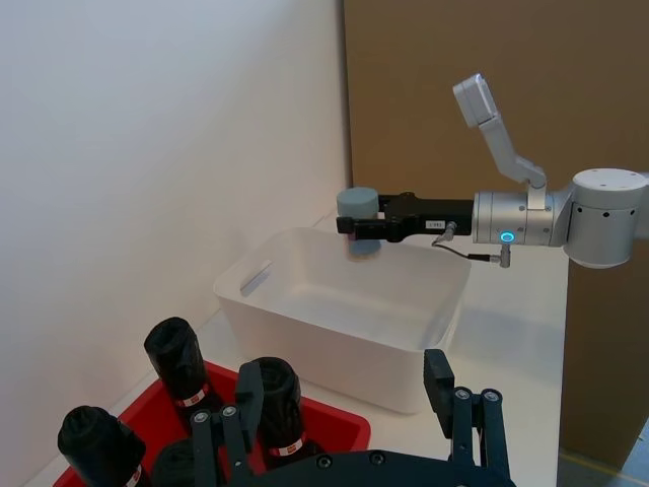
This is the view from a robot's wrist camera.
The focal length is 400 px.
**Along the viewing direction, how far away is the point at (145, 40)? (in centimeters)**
I'd say 46.7 cm.

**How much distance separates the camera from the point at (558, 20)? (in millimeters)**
Approximately 661 mm.

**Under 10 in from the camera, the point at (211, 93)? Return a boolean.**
false

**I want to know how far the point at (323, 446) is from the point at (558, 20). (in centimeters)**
Roughly 74.2 cm.

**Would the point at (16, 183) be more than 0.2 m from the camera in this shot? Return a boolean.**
true

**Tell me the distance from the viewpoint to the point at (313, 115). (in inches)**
Somewhere near 32.6 in.

